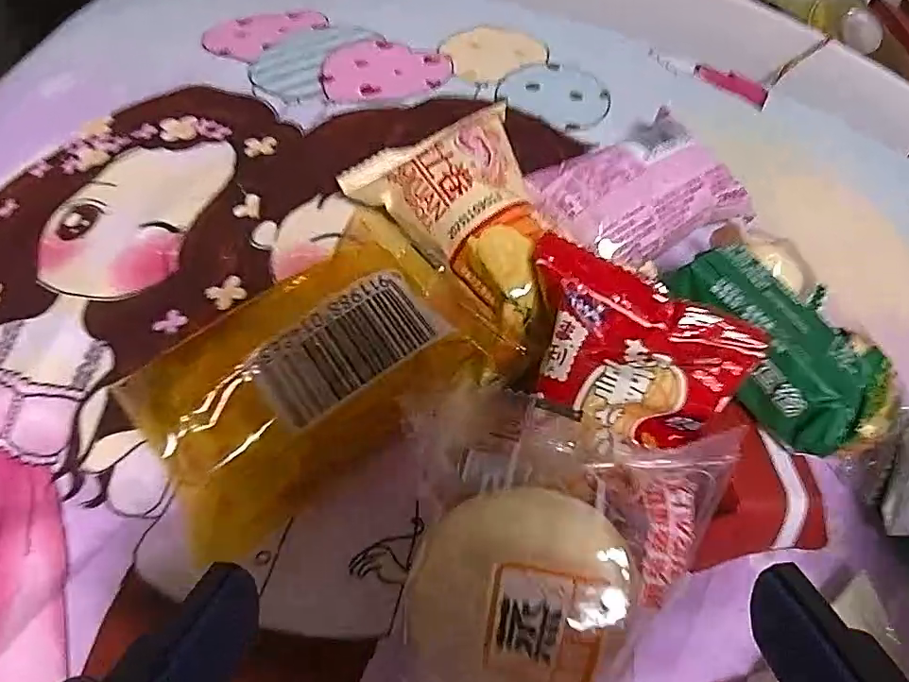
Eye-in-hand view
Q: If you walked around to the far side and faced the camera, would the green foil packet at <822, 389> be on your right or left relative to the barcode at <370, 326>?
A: Left.
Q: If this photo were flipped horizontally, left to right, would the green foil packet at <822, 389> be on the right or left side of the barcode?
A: Left.
